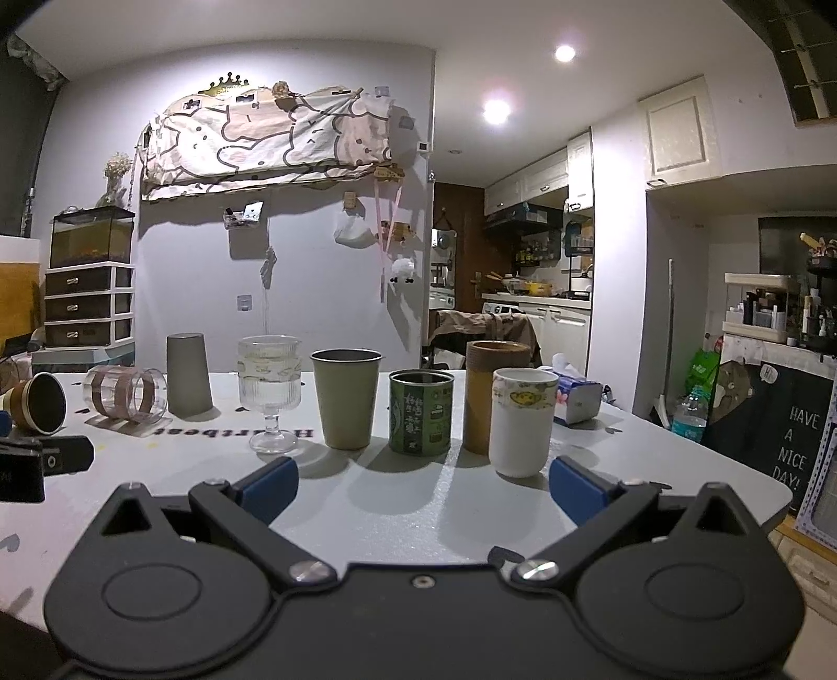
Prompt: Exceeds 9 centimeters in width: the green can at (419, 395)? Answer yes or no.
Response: No

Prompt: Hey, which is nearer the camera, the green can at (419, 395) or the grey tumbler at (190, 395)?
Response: The green can

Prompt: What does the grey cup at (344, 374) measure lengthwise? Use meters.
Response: 0.118 meters

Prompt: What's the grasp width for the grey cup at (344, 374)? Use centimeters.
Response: 6.3 centimeters

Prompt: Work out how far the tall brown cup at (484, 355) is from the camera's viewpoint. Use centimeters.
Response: 39.9 centimeters

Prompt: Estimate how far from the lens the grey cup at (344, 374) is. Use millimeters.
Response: 394 millimeters

